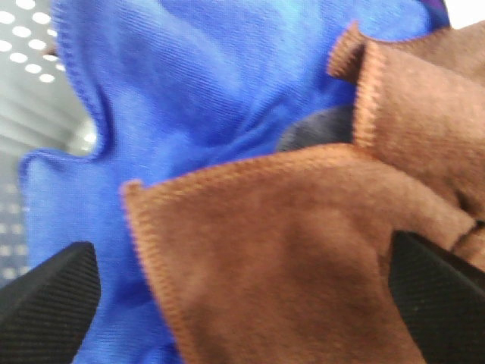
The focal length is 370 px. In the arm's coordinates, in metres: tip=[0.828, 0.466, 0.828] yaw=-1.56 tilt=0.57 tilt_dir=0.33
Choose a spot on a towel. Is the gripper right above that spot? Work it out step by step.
Towel: at (303, 251)
Spot straight below the gripper: (240, 263)
Offset right in the image: about 0.020 m
Offset up in the image: about 0.005 m
Image right, in the arm's axes = (cos(yaw), sin(yaw)) = (cos(-1.56), sin(-1.56)) = (0.011, -1.000)
Image up, in the arm's axes = (-sin(yaw), cos(yaw)) = (1.000, 0.011)
Move = offset right * image right + offset up * image up = 0.020 * (0.011, -1.000) + 0.005 * (1.000, 0.011) = (0.005, -0.020) m
Target = tip + move = (0.828, 0.466) + (0.005, -0.020) = (0.833, 0.446) m
Length of the move = sqrt(0.005^2 + (-0.020)^2) = 0.021 m
Lined up (within 0.02 m)? 0.021 >= 0.02, so no
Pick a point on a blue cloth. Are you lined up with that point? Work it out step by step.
Blue cloth: at (213, 84)
Spot straight below the gripper: (240, 263)
Offset right in the image: about -0.019 m
Offset up in the image: about 0.076 m
Image right, in the arm's axes = (cos(yaw), sin(yaw)) = (cos(-1.56), sin(-1.56)) = (0.011, -1.000)
Image up, in the arm's axes = (-sin(yaw), cos(yaw)) = (1.000, 0.011)
Move = offset right * image right + offset up * image up = -0.019 * (0.011, -1.000) + 0.076 * (1.000, 0.011) = (0.076, 0.020) m
Target = tip + move = (0.828, 0.466) + (0.076, 0.020) = (0.904, 0.486) m
Length of the move = sqrt(0.076^2 + 0.020^2) = 0.079 m
Lined up (within 0.02 m)? 0.079 >= 0.02, so no
